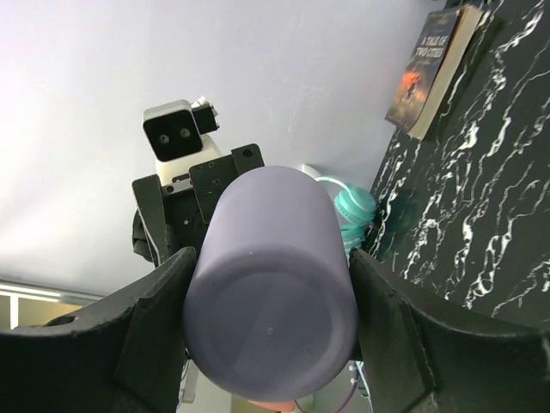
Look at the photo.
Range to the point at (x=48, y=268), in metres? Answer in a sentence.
The camera sees the point at (x=48, y=268) at a depth of 0.820 metres.

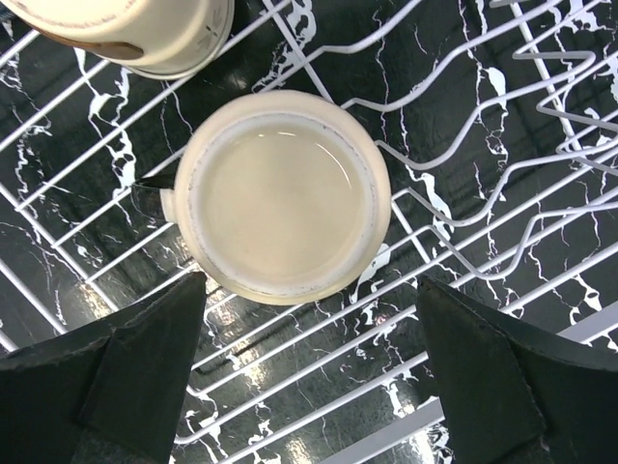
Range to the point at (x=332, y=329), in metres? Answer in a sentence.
The camera sees the point at (x=332, y=329) at a depth of 0.276 metres.

